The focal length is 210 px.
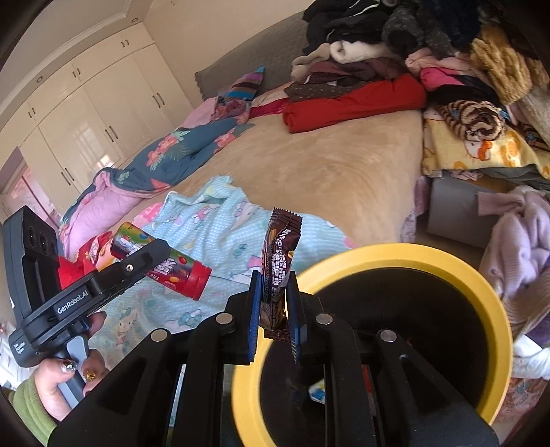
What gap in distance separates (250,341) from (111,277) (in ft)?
0.348

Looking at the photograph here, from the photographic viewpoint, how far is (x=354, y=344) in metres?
0.064

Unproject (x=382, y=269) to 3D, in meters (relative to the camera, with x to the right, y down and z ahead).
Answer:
(0.121, 0.048, 0.209)

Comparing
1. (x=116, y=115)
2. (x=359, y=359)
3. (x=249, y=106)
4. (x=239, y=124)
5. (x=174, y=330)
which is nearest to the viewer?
(x=359, y=359)

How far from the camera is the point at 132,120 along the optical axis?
6.850 feet

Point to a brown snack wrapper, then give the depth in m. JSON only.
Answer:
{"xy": [279, 261], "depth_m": 0.113}

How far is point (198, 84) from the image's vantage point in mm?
1889

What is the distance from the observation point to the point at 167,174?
2.873 ft

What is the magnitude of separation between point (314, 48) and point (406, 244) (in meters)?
0.903

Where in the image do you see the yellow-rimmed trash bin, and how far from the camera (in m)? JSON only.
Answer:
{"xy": [406, 253], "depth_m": 0.193}

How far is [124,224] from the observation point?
5.99 inches

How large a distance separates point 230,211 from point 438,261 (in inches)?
14.77

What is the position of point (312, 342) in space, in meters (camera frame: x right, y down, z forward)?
(0.015, 0.045, 0.072)

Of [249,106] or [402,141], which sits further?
[249,106]

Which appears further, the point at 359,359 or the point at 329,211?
the point at 329,211

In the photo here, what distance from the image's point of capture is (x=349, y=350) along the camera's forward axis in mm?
61

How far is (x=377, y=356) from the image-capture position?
0.061 meters

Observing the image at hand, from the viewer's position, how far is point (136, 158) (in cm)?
101.3

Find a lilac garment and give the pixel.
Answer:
(519, 241)

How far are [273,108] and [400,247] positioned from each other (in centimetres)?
117.3
